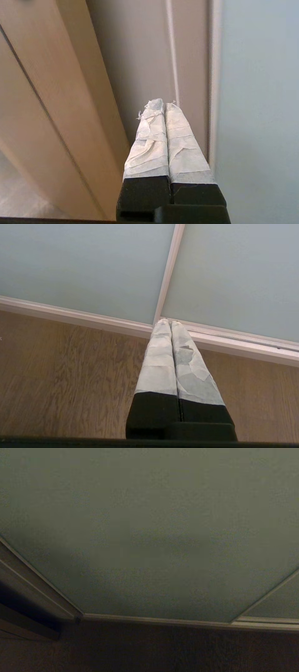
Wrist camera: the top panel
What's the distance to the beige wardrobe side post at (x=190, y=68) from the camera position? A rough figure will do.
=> Estimated at 37 cm.
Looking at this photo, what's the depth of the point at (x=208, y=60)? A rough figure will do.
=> I'd say 35 cm.
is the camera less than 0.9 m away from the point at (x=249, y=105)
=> Yes
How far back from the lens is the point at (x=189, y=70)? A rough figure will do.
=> Around 37 cm.
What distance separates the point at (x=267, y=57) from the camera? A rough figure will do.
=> About 29 cm from the camera.
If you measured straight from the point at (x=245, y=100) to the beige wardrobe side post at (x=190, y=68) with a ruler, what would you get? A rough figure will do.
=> It comes to 11 cm.
